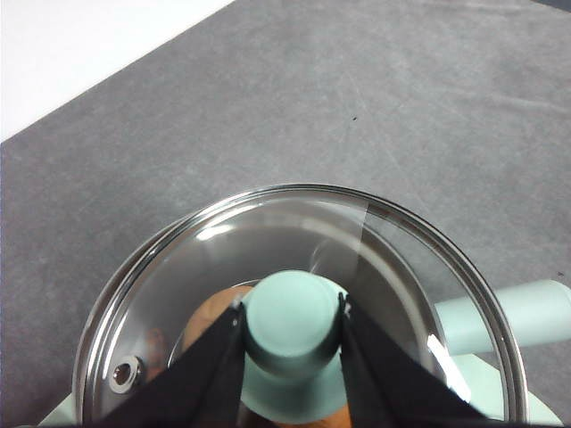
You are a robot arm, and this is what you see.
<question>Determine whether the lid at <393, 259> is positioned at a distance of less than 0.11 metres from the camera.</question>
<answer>No.</answer>
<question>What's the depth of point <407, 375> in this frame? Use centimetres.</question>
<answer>Approximately 8 centimetres.</answer>
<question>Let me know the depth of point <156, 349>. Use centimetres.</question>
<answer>I'd say 16 centimetres.</answer>
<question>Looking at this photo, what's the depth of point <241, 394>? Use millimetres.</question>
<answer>Maybe 111 millimetres.</answer>
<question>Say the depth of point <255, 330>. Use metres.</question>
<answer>Estimated at 0.11 metres.</answer>
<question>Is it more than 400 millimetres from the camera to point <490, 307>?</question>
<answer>No.</answer>
